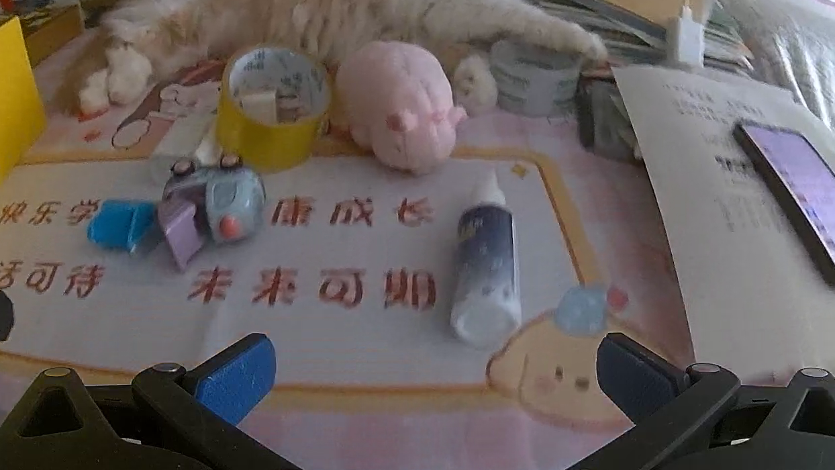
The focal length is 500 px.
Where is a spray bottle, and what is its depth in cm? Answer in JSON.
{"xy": [487, 312], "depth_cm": 22.0}
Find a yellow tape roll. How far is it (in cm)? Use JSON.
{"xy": [260, 70], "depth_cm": 34.7}
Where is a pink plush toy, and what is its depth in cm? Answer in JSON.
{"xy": [394, 88], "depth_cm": 30.2}
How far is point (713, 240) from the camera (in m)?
0.246
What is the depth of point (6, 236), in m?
0.258
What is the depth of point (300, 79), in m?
0.360
